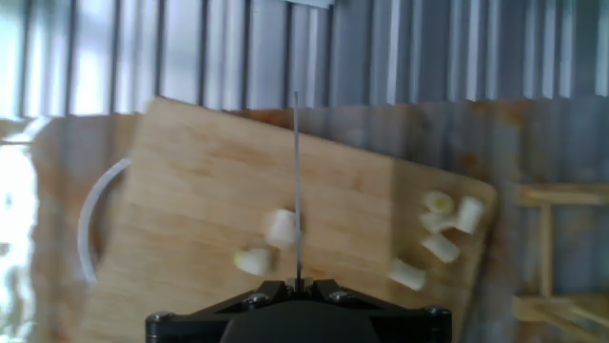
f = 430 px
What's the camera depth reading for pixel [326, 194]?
That's 39.4 cm.
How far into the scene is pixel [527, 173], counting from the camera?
Roughly 42.9 cm.
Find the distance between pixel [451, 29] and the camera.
About 42.7 cm.
